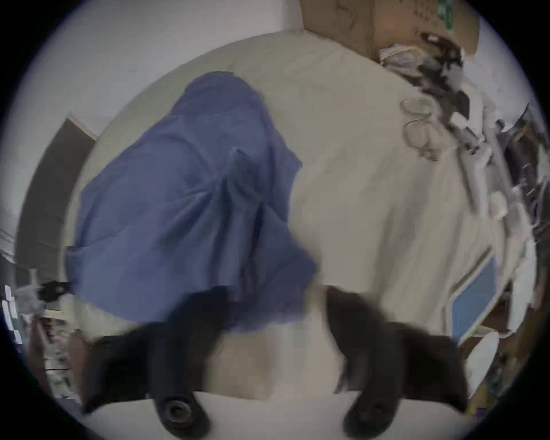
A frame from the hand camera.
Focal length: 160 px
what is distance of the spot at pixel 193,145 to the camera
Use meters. Around 0.241 m.
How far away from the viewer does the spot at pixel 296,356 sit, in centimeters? Around 11.0 cm.
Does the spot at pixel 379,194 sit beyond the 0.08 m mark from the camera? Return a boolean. True
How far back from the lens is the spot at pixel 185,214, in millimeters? Around 199 mm.
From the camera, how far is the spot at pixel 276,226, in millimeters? Around 177 mm.
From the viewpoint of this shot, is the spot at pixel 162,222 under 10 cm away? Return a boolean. False
